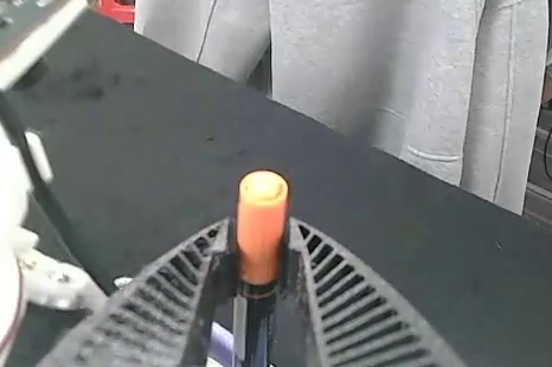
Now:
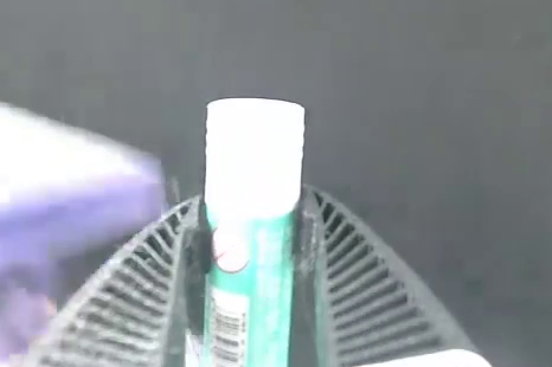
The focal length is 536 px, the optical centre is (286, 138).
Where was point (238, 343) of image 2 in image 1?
out of view
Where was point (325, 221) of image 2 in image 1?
on the gripper
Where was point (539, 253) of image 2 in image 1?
out of view
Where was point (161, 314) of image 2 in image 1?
on the gripper
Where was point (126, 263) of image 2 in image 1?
on the gripper
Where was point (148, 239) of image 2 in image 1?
on the gripper
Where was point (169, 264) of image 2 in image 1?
on the gripper
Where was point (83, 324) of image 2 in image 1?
on the gripper
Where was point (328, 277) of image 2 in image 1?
on the gripper
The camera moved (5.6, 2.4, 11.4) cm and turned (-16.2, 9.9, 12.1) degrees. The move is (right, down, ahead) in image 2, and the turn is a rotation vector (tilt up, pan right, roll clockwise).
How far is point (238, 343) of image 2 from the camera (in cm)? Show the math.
In image 1: out of view, so can't triangulate
Depth ≈ 12.7 cm
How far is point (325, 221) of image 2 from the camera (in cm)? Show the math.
In image 1: it moves with the camera, so can't triangulate
Depth ≈ 12.2 cm
